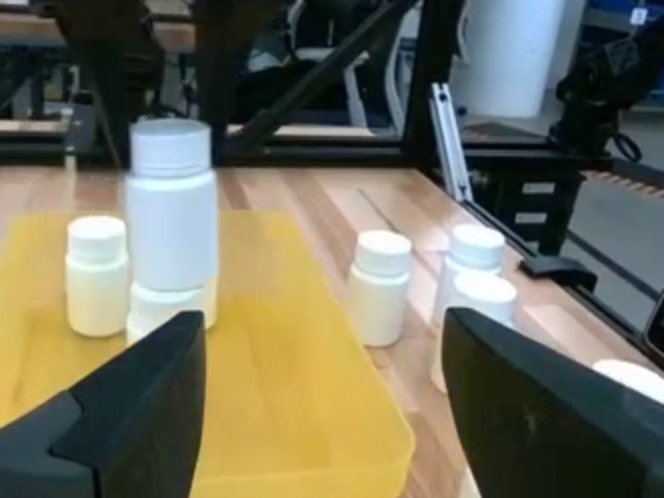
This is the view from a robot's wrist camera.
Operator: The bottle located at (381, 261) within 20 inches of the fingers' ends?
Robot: Yes.
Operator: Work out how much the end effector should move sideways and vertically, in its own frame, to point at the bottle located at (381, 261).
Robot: Right by 2.3 inches / down by 4.2 inches.
